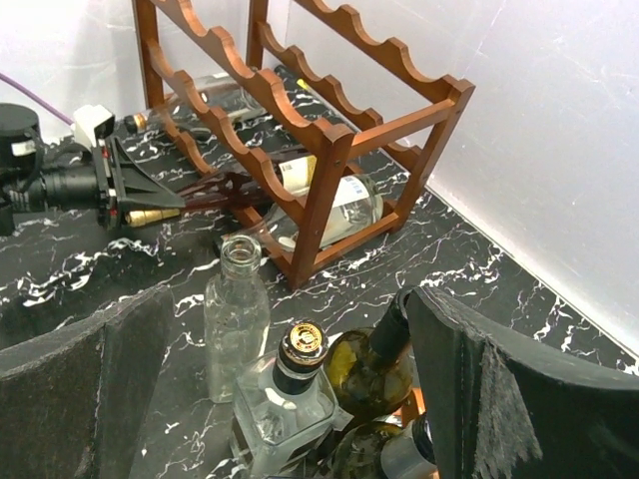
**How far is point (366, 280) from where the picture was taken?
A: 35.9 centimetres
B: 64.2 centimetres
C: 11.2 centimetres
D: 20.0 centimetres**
B: 64.2 centimetres

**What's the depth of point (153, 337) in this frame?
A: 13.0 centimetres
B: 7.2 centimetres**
A: 13.0 centimetres

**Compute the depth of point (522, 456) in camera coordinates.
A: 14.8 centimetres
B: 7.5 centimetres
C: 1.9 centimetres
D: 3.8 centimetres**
B: 7.5 centimetres

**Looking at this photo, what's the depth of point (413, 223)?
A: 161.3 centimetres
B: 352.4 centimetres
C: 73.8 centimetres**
C: 73.8 centimetres

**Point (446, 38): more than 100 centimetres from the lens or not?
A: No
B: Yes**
A: No

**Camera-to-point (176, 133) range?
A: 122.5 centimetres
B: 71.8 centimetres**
B: 71.8 centimetres

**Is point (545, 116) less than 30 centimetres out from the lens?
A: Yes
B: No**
B: No

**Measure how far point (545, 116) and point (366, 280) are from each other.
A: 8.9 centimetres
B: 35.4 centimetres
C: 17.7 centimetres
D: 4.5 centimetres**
B: 35.4 centimetres

